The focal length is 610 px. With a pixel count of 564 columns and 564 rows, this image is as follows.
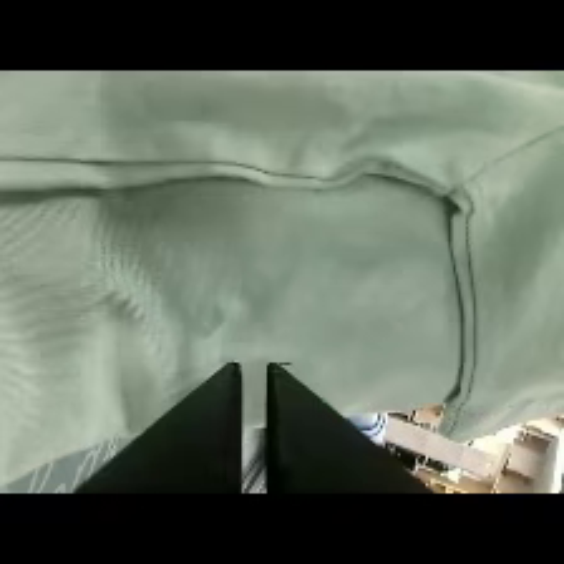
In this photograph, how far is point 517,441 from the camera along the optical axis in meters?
3.122
